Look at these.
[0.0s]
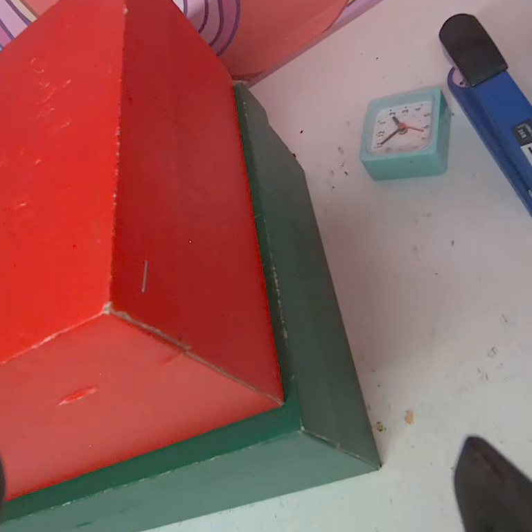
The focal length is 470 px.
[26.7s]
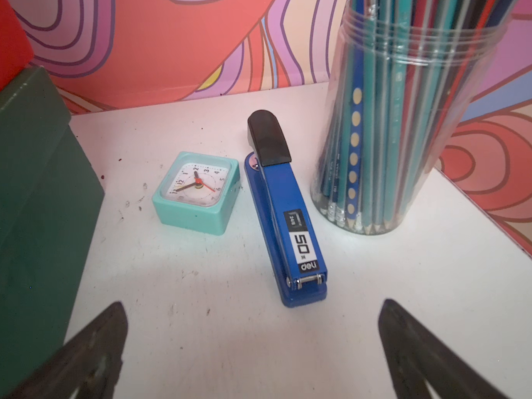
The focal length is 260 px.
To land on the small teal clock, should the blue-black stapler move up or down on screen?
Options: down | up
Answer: up
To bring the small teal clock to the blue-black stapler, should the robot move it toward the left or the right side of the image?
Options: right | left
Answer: right
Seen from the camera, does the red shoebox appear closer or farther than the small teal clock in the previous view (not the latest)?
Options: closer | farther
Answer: closer
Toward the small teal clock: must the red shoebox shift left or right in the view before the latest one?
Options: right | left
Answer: right
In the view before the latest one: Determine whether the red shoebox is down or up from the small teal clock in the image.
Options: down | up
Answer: down
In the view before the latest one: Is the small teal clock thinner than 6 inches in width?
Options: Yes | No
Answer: Yes
